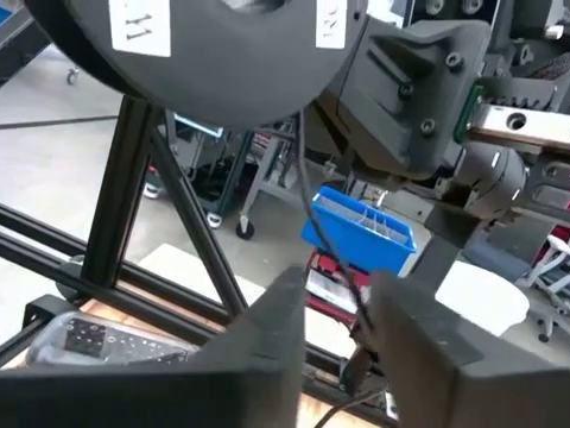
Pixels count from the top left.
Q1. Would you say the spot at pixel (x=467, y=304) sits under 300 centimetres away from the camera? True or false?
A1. true

